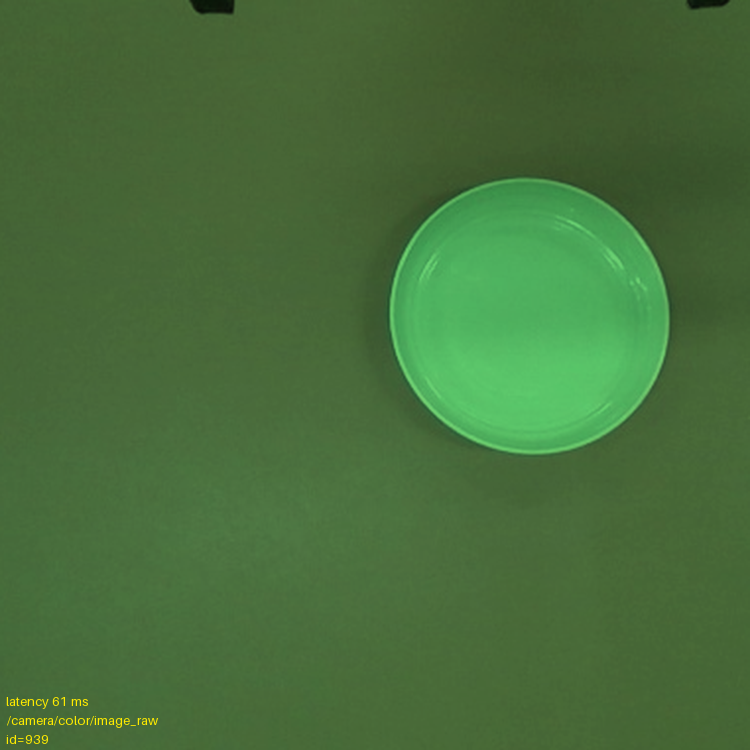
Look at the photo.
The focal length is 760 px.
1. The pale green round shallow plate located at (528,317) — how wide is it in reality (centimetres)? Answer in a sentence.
The pale green round shallow plate located at (528,317) is approximately 19.8 cm in width.
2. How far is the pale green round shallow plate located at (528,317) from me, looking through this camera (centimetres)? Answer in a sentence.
The camera is separated from the pale green round shallow plate located at (528,317) by 55.9 cm.
